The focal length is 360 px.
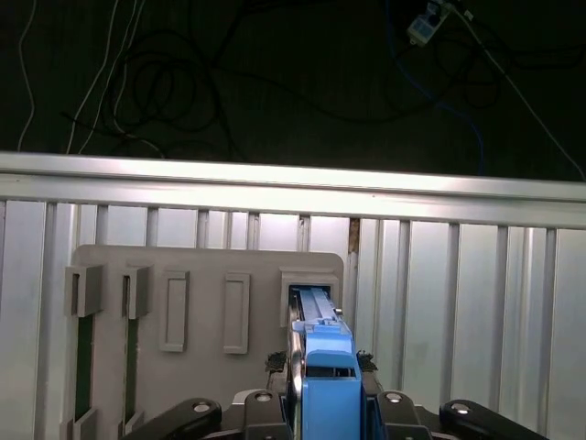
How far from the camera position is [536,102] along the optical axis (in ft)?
3.697

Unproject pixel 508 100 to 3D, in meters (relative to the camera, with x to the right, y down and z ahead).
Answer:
(0.677, -0.389, 1.125)

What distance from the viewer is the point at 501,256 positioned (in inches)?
11.36

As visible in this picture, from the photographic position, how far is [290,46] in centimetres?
111.5

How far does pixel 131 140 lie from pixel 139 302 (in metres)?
1.000

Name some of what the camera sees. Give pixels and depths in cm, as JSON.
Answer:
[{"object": "disk", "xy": [328, 358], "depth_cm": 12.6}, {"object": "grey holder plate", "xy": [200, 275], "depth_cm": 27.4}, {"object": "ribbed metal table", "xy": [458, 275], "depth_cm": 28.8}]

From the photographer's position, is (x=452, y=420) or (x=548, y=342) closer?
(x=452, y=420)

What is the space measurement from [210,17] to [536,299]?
117.7 centimetres

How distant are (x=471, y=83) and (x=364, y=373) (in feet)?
4.026

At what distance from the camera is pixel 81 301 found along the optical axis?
0.825 feet

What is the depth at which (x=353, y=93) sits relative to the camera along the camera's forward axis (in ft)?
3.673

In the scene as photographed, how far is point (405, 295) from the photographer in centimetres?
28.7

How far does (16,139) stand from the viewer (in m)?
1.125

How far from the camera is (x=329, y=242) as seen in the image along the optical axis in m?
0.286

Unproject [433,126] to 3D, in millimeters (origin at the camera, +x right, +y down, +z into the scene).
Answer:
(438, -303, 1124)

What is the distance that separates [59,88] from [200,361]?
1208 millimetres

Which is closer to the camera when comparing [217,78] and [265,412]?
[265,412]

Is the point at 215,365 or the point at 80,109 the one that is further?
the point at 80,109
